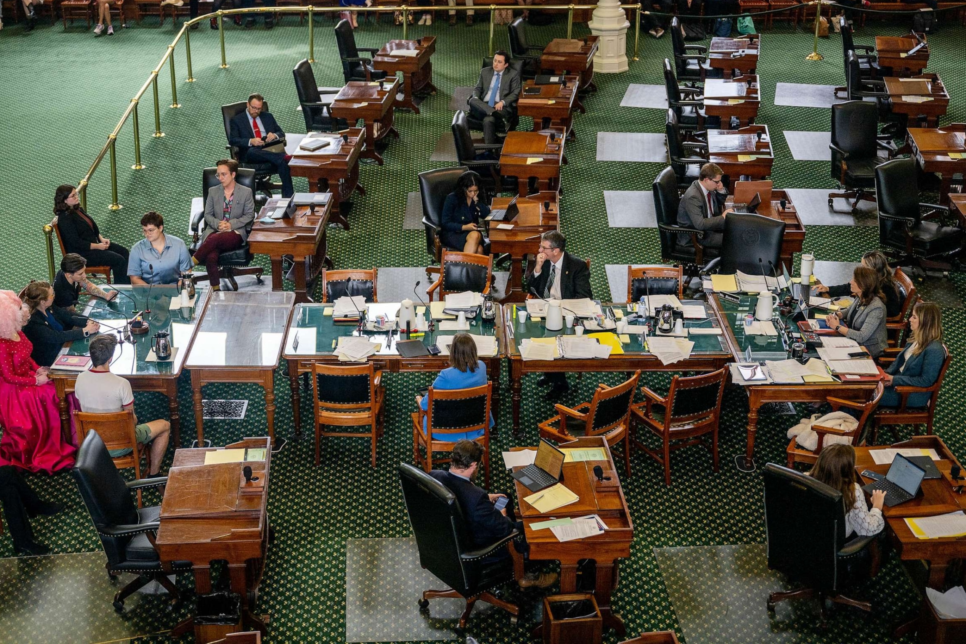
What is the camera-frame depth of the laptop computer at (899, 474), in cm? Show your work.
Edge pixels: (916, 465), (883, 504)
Physical size parallel to the image plane ~ 27.2 cm
Size in the image = sqrt((916 - 883)**2 + (504 - 465)**2) = 51 px
Focal length ~ 1150 px
Depth = focal length * physical size / size in the image = 1150 * 27.2 / 51 = 613.3 cm
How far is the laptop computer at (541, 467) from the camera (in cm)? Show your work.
Edge pixels: (559, 449), (527, 488)
Physical size parallel to the image plane ~ 27.2 cm
Size in the image = sqrt((559 - 527)**2 + (488 - 449)**2) = 50 px
Depth = focal length * physical size / size in the image = 1150 * 27.2 / 50 = 625.6 cm
